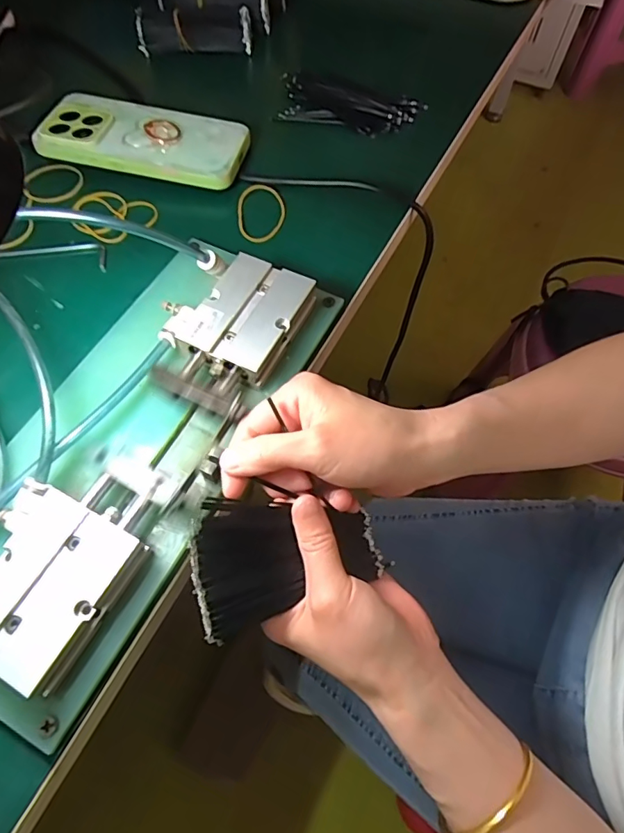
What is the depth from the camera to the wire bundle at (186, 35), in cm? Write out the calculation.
Opposite edges: (135, 32), (252, 28)
Actual span across the line of sight ≈ 10.8 cm
Span in the image = sqrt((252 - 135)^2 + (32 - 28)^2) = 117 px
Focal length ≈ 490 px
Distance from the camera = focal length * actual span / span in the image = 490 * 10.8 / 117 = 45.2 cm
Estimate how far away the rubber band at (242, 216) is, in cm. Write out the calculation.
Opposite edges: (261, 183), (261, 244)
Actual span across the line of sight ≈ 4.6 cm
Span in the image = 244 - 183 = 61 px
Distance from the camera = focal length * actual span / span in the image = 490 * 4.6 / 61 = 37.0 cm
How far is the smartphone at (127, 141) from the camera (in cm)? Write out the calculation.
Opposite edges: (41, 121), (244, 159)
Actual span across the line of sight ≈ 16.0 cm
Span in the image = sqrt((244 - 41)^2 + (159 - 121)^2) = 207 px
Distance from the camera = focal length * actual span / span in the image = 490 * 16.0 / 207 = 37.9 cm
